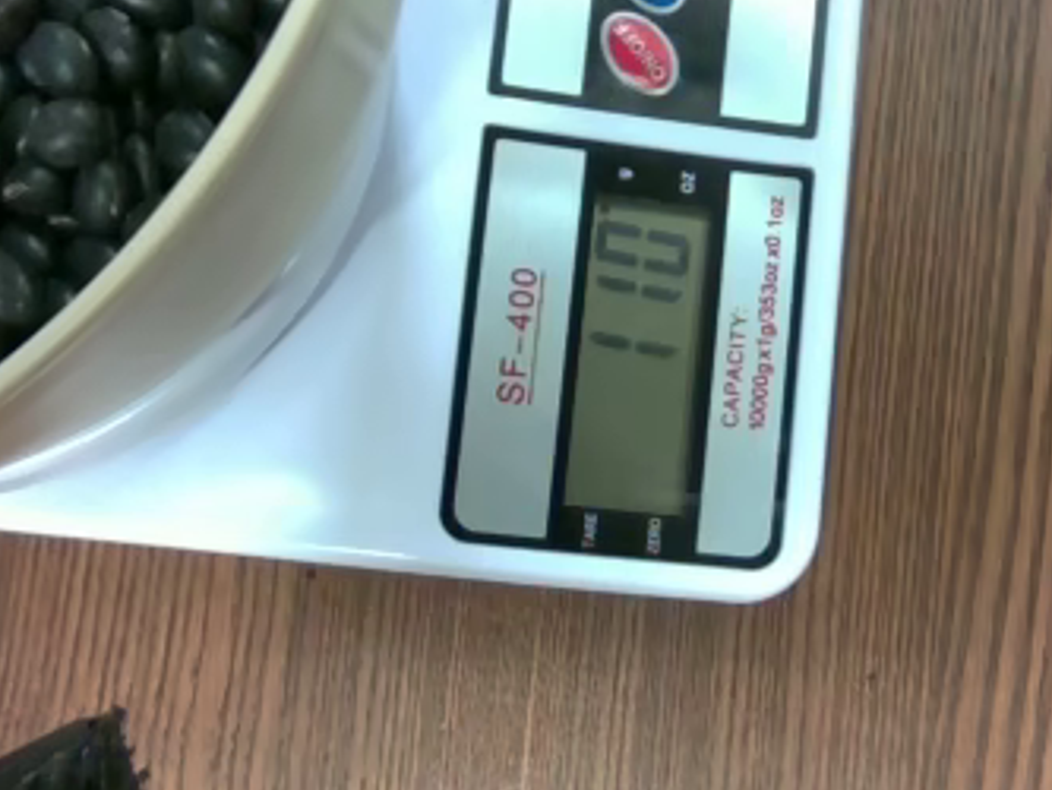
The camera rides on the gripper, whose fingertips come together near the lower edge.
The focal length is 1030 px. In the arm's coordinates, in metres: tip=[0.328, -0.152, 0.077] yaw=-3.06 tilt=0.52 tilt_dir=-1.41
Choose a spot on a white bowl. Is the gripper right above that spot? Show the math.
White bowl: pixel (251, 222)
Going straight down, the gripper lands at: (655, 642)
Gap right in the image ≈ -0.037 m
Gap up in the image ≈ 0.053 m
Image right, in the arm's axes = (cos(yaw), sin(yaw)) = (cos(-3.06), sin(-3.06)) = (-0.997, -0.082)
Image up, in the arm's axes = (-sin(yaw), cos(yaw)) = (0.082, -0.997)
Move = gap right × image right + gap up × image up = -0.037 × (-0.997, -0.082) + 0.053 × (0.082, -0.997) = (0.041, -0.050) m
Target = tip + move = (0.328, -0.152) + (0.041, -0.050) = (0.369, -0.202) m
Length of the move = √(0.041² + (-0.050)²) = 0.065 m
Lined up (within 0.02 m)? 0.065 ≥ 0.02, so no
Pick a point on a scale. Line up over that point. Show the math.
Scale: pixel (532, 402)
Going straight down, the gripper lands at: (655, 642)
Gap right in the image ≈ -0.019 m
Gap up in the image ≈ 0.041 m
Image right, in the arm's axes = (cos(yaw), sin(yaw)) = (cos(-3.06), sin(-3.06)) = (-0.997, -0.082)
Image up, in the arm's axes = (-sin(yaw), cos(yaw)) = (0.082, -0.997)
Move = gap right × image right + gap up × image up = -0.019 × (-0.997, -0.082) + 0.041 × (0.082, -0.997) = (0.022, -0.039) m
Target = tip + move = (0.328, -0.152) + (0.022, -0.039) = (0.350, -0.191) m
Length of the move = √(0.022² + (-0.039)²) = 0.045 m
Lined up before the move (within 0.02 m)? 0.045 ≥ 0.02, so no
